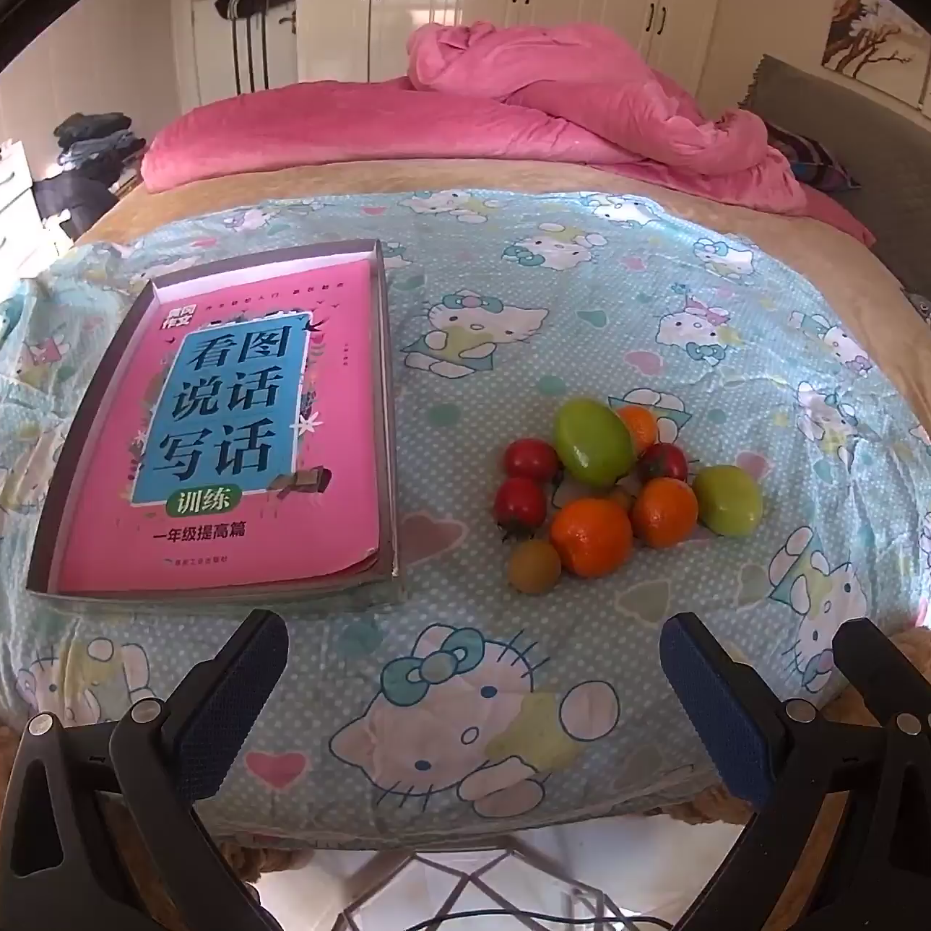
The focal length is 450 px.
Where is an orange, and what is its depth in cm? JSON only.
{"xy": [593, 528], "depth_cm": 21.6}
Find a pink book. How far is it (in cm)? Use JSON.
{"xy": [227, 459], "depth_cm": 23.7}
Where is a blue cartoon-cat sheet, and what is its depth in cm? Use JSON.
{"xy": [472, 707], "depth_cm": 18.6}
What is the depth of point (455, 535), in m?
0.23
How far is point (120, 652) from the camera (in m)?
0.17
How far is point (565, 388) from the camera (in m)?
0.30
